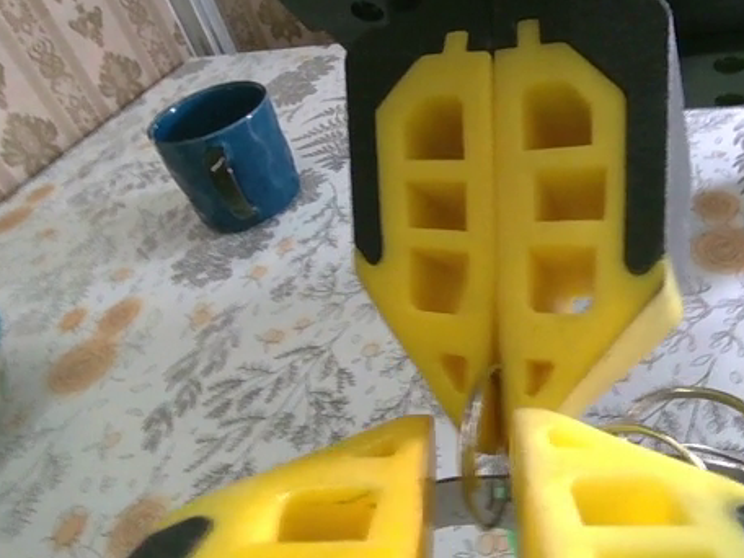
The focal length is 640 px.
Would swinging the camera right bring the blue mug closer to the middle of the image? no
If you guide a person facing the camera toward the blue mug by clock directions, with 12 straight ahead, is it closer to 9 o'clock or 3 o'clock? 3 o'clock
